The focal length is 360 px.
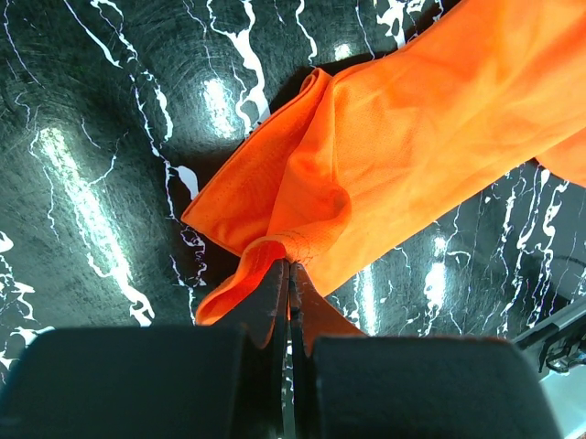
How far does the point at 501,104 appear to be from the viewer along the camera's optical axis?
25.3cm

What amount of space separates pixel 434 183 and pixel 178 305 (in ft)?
0.665

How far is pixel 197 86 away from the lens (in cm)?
18.8

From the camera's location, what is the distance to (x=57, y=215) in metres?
0.185

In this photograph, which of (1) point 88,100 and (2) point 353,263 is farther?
(2) point 353,263

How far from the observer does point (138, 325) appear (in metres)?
0.233

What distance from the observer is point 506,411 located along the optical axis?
29 millimetres

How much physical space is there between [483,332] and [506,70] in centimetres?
33.3

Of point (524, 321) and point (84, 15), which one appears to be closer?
point (84, 15)

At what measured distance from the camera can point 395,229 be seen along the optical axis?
0.861 ft

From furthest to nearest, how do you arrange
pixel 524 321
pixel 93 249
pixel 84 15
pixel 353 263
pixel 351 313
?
pixel 524 321
pixel 353 263
pixel 93 249
pixel 84 15
pixel 351 313

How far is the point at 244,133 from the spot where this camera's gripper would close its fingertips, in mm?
97

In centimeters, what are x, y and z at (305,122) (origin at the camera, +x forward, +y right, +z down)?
(20.5, 0.6, -5.8)

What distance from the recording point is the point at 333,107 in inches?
7.76

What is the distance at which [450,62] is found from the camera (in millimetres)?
225

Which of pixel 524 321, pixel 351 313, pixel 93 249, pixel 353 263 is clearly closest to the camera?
pixel 351 313

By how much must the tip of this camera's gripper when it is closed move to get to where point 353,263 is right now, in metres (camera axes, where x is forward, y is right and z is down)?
(0.105, 0.044, 0.010)

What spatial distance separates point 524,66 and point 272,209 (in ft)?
0.668

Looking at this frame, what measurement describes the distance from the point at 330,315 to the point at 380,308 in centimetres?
26.3

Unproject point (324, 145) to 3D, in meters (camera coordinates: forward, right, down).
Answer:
(0.192, 0.016, -0.042)

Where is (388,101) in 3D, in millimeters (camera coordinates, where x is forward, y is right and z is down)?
(213, 56, -73)

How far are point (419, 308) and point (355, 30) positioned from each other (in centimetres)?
26.9

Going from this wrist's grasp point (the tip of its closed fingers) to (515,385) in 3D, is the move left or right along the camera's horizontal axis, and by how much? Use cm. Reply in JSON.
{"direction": "right", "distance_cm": 2.1}

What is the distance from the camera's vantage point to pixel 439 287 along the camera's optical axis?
0.363m

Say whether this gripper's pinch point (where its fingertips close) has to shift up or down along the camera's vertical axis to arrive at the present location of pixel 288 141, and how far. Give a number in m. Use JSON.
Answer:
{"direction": "up", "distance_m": 0.066}

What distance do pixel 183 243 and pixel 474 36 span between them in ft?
0.743

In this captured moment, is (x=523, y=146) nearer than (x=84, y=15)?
No
